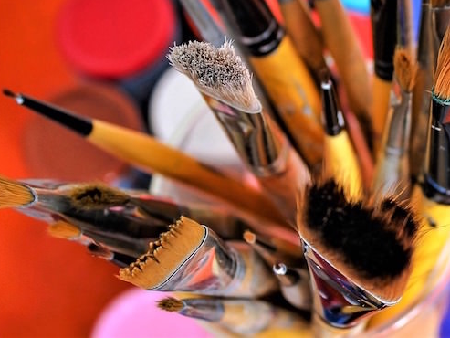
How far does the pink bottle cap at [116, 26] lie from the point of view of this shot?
Estimated at 0.389 metres.
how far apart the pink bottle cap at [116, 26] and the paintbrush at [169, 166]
approx 0.117 metres
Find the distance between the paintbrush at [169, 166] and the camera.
Depth: 0.282 metres.
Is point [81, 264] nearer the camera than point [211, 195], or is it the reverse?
Point [211, 195].
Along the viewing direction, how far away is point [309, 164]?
Estimated at 0.291 metres.
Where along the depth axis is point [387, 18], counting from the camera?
I'd say 0.271 metres.
